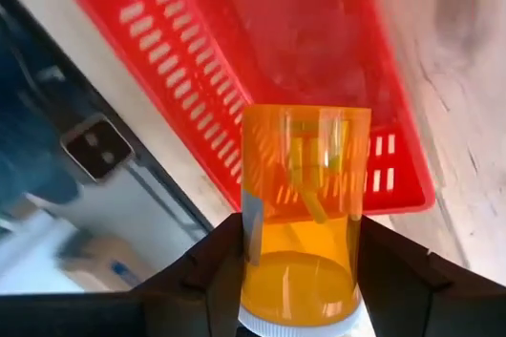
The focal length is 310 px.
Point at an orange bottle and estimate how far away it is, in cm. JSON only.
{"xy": [304, 141], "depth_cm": 8.2}
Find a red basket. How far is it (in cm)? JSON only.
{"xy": [217, 55], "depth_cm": 18.4}
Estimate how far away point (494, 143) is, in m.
0.171
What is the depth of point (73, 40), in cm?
22.4
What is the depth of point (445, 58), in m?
0.151
